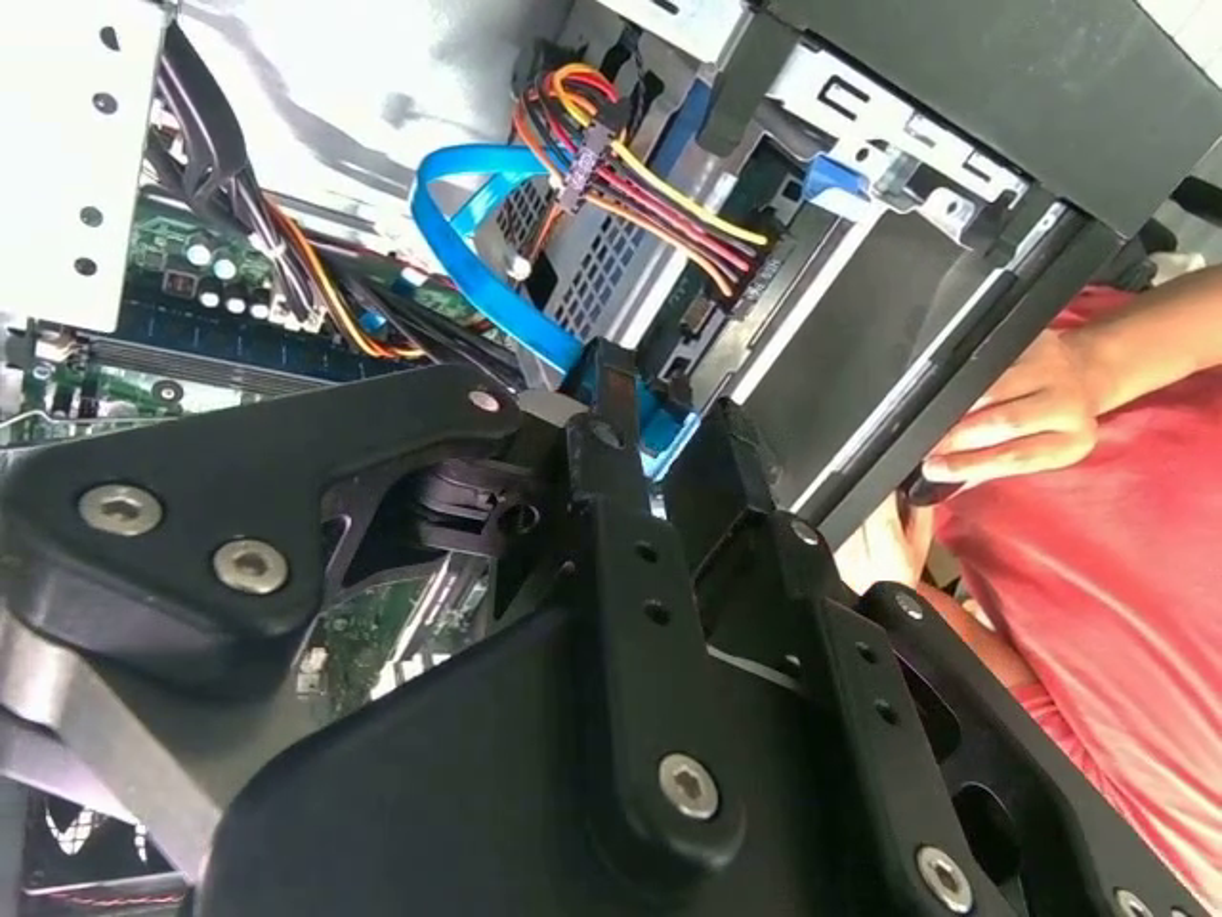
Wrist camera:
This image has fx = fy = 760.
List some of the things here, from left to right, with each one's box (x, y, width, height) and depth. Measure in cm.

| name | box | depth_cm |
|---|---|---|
| green circuit board | [0, 361, 258, 86] | 30.1 |
| green circuit board | [128, 197, 145, 91] | 27.3 |
| black cable bundle | [147, 23, 174, 298] | 17.8 |
| green circuit board | [313, 579, 115, 137] | 43.7 |
| multicolored wire bundle | [514, 63, 255, 233] | 16.8 |

